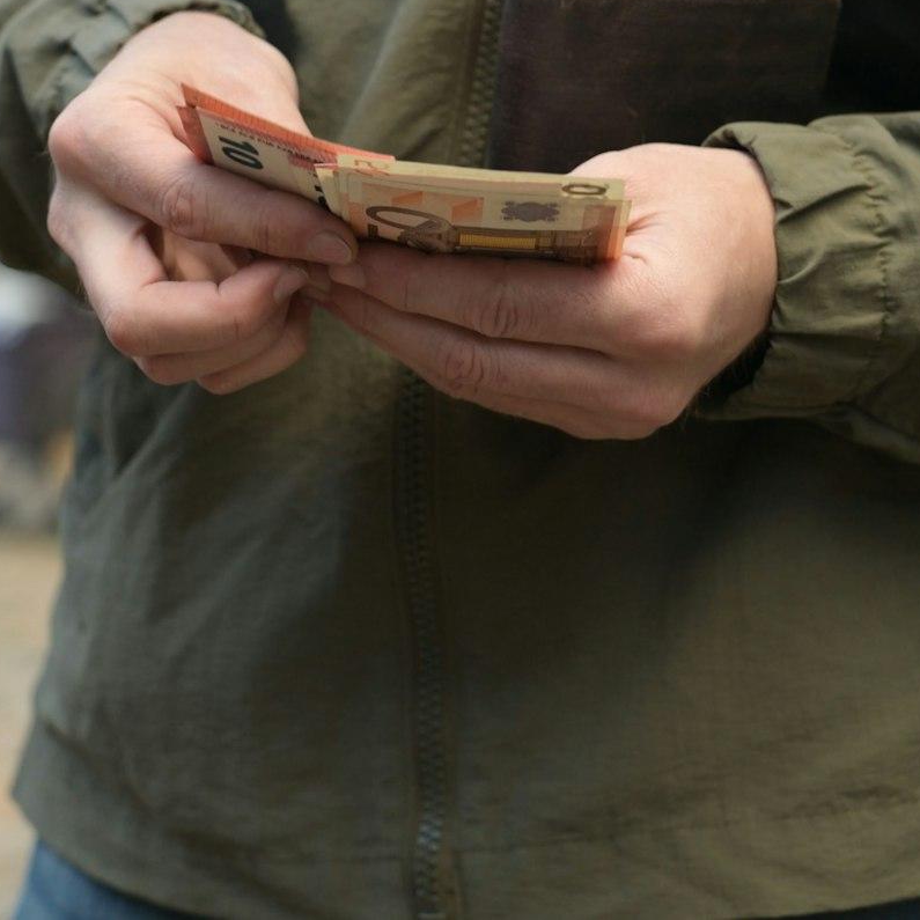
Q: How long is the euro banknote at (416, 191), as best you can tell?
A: Roughly 13.5 centimetres.
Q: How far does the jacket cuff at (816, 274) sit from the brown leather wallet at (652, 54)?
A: approx 9.6 centimetres
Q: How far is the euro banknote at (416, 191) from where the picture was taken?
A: Approximately 111.0 centimetres.
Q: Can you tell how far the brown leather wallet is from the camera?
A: It's about 122.5 centimetres away.
